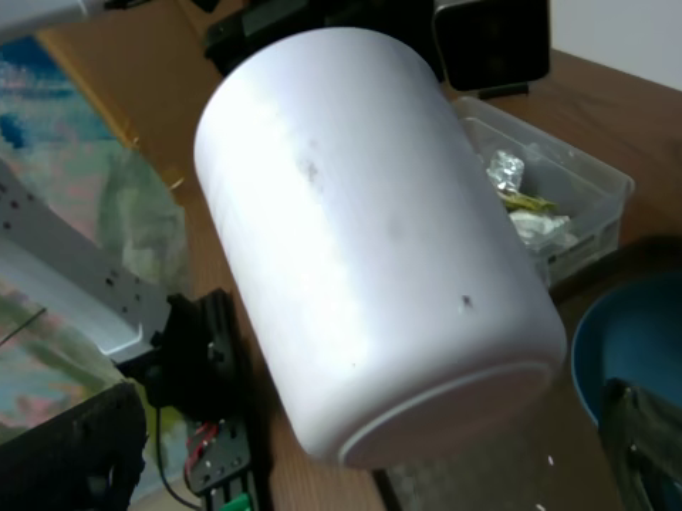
Which is the closer of the two, the spot at pixel <587, 288> or the spot at pixel <296, 339>?
Answer:
the spot at pixel <296, 339>
From the camera's point of view, which is nearer: the spot at pixel <178, 152> or the spot at pixel <179, 20>?
Answer:
the spot at pixel <179, 20>
Along the camera's depth axis, how much farther is the spot at pixel <41, 418> than the spot at pixel <88, 403> (cm)? No need to be exact.
Answer:
about 114 cm
